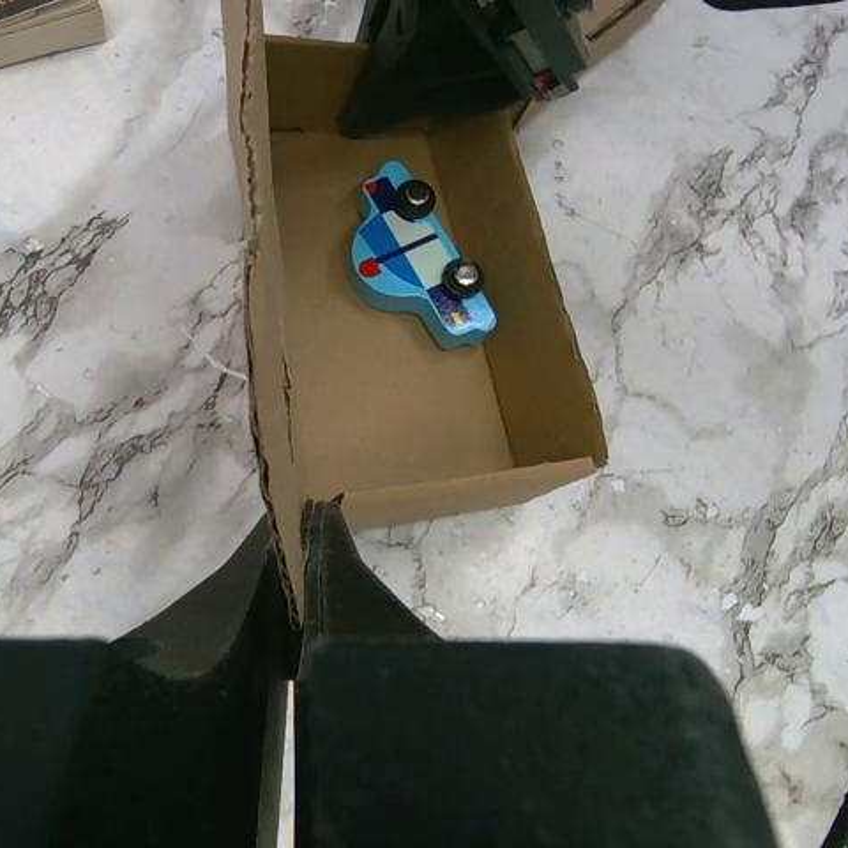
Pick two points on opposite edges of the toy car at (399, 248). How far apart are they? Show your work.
Actual size ≈ 7.5 cm
Edge pixels: (362, 187), (458, 345)
Apparent size = sqrt((458 - 362)^2 + (345 - 187)^2) = 185 px
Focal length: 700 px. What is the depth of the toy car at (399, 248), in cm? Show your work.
Depth = focal length * actual size / apparent size = 700 * 7.5 / 185 = 28.4 cm
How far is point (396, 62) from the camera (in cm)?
25.1
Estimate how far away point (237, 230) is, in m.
0.29
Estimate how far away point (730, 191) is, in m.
0.35
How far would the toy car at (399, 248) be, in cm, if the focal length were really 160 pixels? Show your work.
Depth = focal length * actual size / apparent size = 160 * 7.5 / 185 = 6.5 cm
